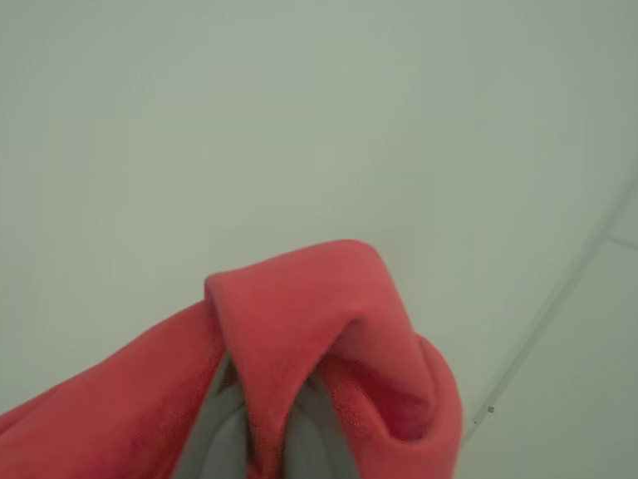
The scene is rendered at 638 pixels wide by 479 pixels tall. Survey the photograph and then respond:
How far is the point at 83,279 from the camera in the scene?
1.664 ft

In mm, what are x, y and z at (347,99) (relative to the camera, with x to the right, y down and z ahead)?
(37, -196, 617)

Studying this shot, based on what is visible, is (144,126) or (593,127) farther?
(593,127)

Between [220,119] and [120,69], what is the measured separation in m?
0.133

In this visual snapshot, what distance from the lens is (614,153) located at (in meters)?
0.869

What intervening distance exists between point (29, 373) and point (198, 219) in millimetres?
323

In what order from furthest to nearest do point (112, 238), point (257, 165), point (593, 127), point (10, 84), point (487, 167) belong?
point (593, 127), point (487, 167), point (257, 165), point (112, 238), point (10, 84)

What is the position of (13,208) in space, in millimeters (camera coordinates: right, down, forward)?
(-354, -39, 436)

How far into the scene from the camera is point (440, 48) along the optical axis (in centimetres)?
67.5

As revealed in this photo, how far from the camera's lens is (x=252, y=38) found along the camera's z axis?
53.9 cm

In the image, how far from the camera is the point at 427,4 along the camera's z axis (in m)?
0.647

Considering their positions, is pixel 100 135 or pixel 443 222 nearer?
pixel 100 135

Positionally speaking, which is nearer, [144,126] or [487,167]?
[144,126]

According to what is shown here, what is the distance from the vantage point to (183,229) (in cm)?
56.7

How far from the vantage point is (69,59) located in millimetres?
431

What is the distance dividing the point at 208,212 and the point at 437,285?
44.5 cm

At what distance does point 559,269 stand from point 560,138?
26.2 centimetres

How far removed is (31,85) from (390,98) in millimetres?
466

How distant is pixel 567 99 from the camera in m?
0.826

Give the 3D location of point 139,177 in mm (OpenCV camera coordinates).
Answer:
(-231, -81, 512)

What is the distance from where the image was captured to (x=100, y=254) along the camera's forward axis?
50.9 centimetres

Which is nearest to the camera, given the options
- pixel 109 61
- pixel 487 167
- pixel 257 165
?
pixel 109 61

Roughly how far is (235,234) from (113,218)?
171 millimetres
